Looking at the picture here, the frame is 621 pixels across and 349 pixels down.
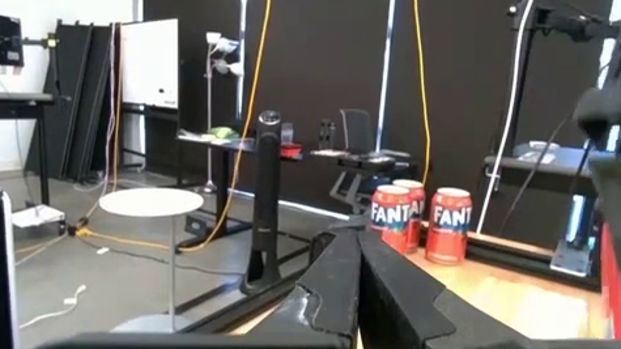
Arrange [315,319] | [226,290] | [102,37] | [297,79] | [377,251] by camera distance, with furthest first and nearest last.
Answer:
1. [102,37]
2. [297,79]
3. [226,290]
4. [377,251]
5. [315,319]

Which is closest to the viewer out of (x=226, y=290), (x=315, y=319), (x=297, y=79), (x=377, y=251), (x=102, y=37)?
(x=315, y=319)

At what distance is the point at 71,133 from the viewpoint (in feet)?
14.07

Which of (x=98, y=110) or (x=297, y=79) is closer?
(x=297, y=79)

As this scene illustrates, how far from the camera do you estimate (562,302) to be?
59.8cm

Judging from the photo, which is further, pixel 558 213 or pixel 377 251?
pixel 558 213

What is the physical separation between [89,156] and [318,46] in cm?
265.2

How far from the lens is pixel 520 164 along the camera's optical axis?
41.80 inches

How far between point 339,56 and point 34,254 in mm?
2505

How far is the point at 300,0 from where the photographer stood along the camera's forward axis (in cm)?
338.6

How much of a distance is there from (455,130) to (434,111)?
0.624 ft

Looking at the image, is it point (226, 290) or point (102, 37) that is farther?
point (102, 37)

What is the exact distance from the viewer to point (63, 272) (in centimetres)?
244.0

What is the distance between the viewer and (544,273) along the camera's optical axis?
687mm

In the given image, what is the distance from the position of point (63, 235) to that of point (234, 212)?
1.28 meters

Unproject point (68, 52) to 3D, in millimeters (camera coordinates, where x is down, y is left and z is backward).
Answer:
(-1196, 2379, -4138)

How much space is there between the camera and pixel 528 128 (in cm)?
259.4

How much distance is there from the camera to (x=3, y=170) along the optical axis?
159.11 inches

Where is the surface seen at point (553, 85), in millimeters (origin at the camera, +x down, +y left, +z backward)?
(-528, -1445, -2505)

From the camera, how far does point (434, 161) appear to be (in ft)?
9.66

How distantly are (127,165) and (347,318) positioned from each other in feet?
16.42

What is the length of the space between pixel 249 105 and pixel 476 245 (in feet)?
10.16

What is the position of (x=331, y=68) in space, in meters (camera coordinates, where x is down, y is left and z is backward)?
(-0.818, -0.161, -3.284)
